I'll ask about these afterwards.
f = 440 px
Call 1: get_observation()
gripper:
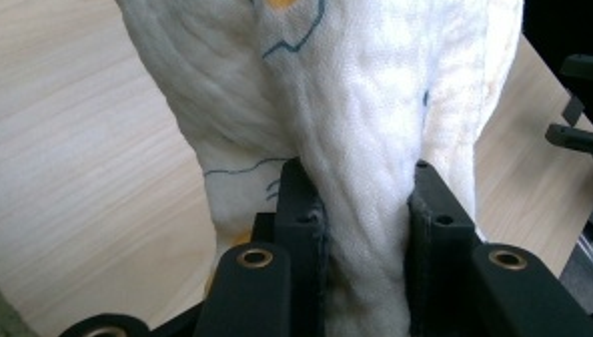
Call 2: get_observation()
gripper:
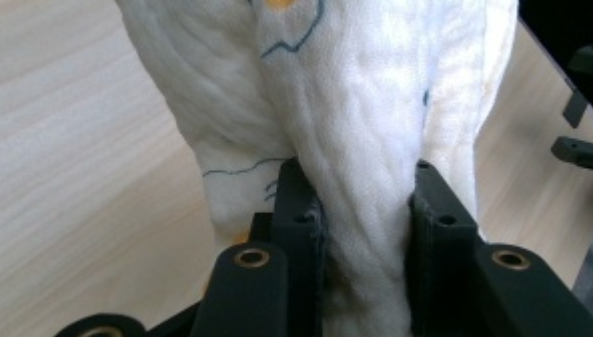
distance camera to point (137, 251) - 22.7 centimeters
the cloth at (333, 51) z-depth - 7.7 centimeters
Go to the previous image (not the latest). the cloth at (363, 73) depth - 7.8 centimeters
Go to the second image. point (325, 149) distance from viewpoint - 8.3 centimeters
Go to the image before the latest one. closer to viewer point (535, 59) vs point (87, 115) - point (87, 115)
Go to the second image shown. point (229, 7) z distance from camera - 8.4 centimeters
